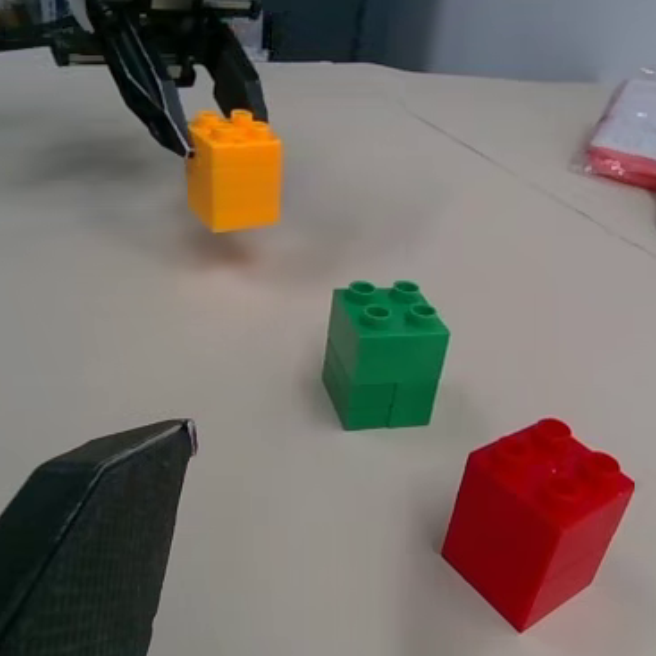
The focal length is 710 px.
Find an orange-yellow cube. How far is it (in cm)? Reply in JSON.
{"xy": [236, 163], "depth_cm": 28.2}
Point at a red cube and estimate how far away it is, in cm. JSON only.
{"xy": [542, 499], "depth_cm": 16.8}
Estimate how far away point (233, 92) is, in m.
0.33
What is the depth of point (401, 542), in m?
0.20
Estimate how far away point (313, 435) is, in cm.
23.2
